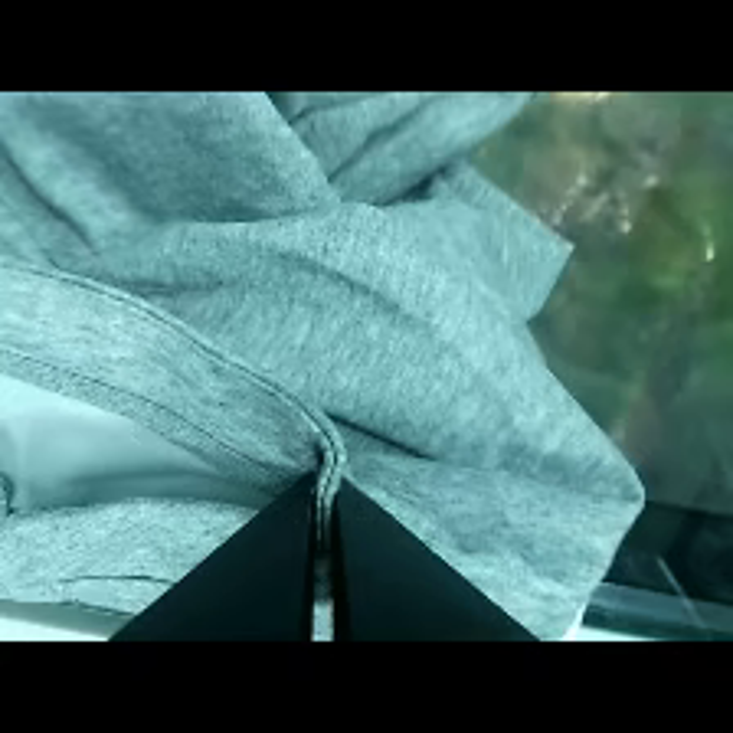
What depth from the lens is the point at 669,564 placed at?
0.328 meters

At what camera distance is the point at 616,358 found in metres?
0.303

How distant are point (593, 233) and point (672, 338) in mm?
53

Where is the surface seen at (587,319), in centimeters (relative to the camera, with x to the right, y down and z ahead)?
(10.8, -3.5, 30.1)

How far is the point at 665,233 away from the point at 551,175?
5.0 centimetres

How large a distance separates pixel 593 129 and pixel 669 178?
1.34 inches

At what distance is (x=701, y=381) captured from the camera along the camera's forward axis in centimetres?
30.3

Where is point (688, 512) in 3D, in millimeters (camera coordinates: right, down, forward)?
(158, 45, 320)

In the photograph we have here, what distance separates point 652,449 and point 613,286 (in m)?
0.071

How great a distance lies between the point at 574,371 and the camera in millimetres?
307

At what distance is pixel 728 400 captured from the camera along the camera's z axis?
304mm

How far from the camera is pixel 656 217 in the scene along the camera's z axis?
0.946ft

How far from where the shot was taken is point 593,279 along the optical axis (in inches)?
11.67

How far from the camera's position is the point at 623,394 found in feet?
1.008

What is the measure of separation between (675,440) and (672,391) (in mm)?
21

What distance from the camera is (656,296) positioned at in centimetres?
29.6

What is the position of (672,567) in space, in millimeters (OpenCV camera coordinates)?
(155, 70, 328)

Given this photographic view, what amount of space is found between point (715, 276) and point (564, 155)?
0.247 feet
